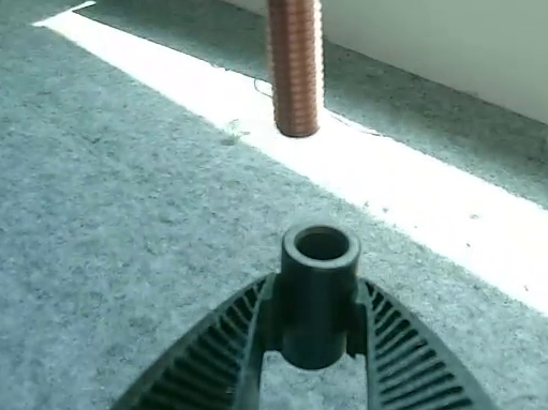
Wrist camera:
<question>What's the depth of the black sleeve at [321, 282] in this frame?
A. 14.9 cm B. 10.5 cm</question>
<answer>B. 10.5 cm</answer>
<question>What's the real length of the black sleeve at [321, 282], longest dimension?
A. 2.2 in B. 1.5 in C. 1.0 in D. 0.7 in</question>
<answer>B. 1.5 in</answer>
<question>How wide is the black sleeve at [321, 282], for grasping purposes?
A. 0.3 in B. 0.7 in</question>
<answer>B. 0.7 in</answer>
